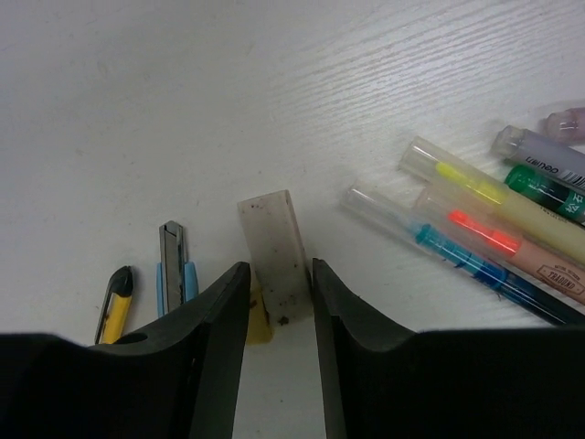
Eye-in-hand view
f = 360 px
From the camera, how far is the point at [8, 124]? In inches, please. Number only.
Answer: 6.6
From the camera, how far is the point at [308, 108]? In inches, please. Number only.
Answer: 5.7
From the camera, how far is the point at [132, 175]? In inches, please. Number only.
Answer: 6.3
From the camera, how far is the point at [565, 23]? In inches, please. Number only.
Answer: 4.9
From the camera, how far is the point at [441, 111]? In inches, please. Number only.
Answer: 5.4
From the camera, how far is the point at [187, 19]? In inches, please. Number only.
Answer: 5.8
